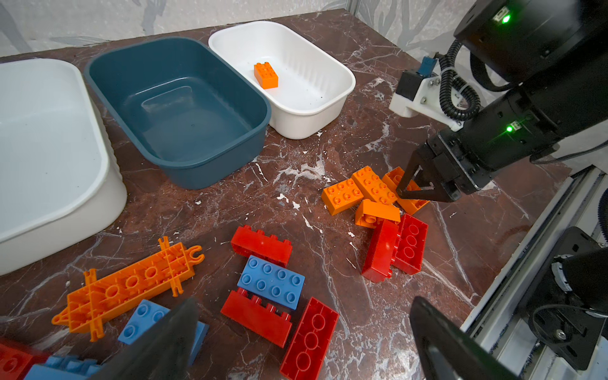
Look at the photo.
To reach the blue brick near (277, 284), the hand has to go left.
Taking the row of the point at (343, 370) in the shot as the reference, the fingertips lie above it.
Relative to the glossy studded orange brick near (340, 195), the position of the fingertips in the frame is lower.
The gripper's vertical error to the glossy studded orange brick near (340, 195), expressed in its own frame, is 5.0 centimeters down.
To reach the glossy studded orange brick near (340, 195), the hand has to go right.
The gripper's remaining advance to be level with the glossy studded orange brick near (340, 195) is 19.2 centimeters.
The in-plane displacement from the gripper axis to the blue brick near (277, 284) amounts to 2.4 centimeters left and 9.4 centimeters down.
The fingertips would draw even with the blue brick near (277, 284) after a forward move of 9.5 centimeters.
